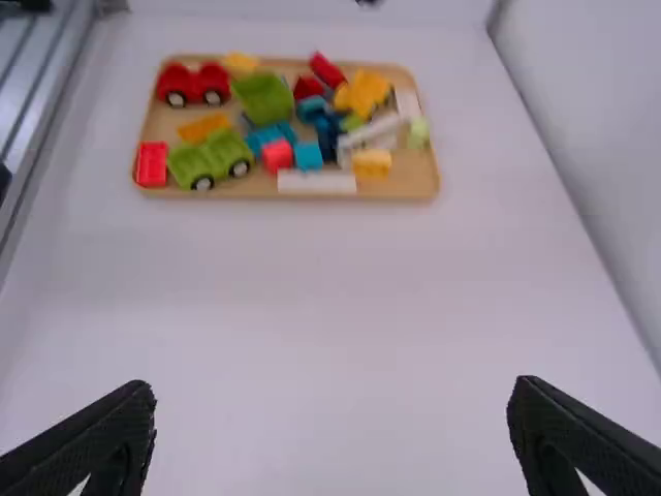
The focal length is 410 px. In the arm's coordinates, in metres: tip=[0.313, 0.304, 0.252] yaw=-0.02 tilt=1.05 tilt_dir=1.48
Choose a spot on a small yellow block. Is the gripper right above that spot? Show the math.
Small yellow block: at (372, 161)
Spot straight below the gripper: (294, 487)
Offset right in the picture ≈ 0.077 m
Offset up in the picture ≈ 0.342 m
Picture right, in the arm's axes = (cos(yaw), sin(yaw)) = (cos(-0.02), sin(-0.02)) = (1.000, -0.020)
Picture up, in the arm's axes = (-sin(yaw), cos(yaw)) = (0.020, 1.000)
Move = offset right × picture right + offset up × picture up = 0.077 × (1.000, -0.020) + 0.342 × (0.020, 1.000) = (0.084, 0.340) m
Target = tip + move = (0.313, 0.304) + (0.084, 0.340) = (0.397, 0.644) m
Distance to move = √(0.084² + 0.340²) = 0.350 m
Lined up (within 0.02 m)? 0.350 ≥ 0.02, so no
